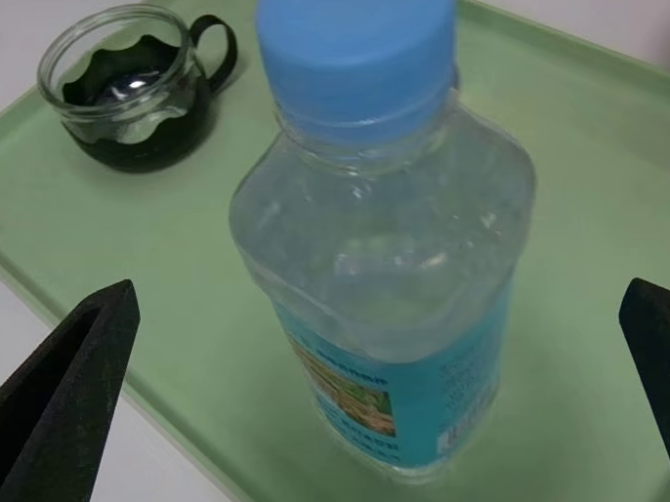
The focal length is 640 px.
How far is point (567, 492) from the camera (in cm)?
22.2
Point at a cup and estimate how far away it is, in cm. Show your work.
Position in the image: (133, 121)
Edges: (50, 46), (210, 110)
Size in pixels = √((210 - 50)² + (110 - 46)²) = 172 px
True size ≈ 8.5 cm
Distance from the camera = focal length × true size / size in pixels = 640 × 8.5 / 172 = 31.6 cm
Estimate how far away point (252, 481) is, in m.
0.24
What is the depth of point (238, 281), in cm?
28.9
